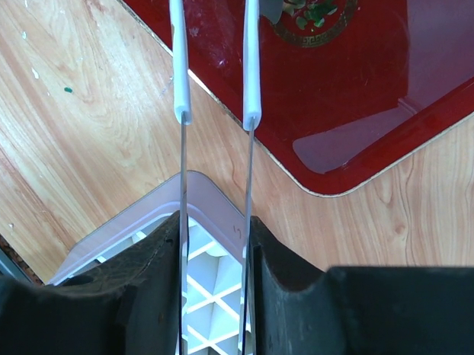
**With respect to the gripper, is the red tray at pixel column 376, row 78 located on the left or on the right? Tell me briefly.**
Right, that's it.

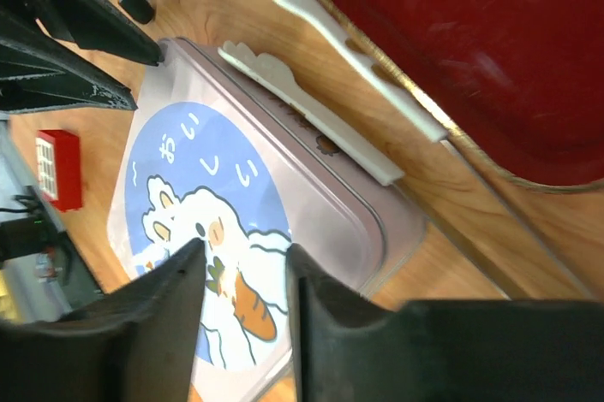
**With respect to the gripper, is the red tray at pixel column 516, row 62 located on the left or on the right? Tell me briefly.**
Right, that's it.

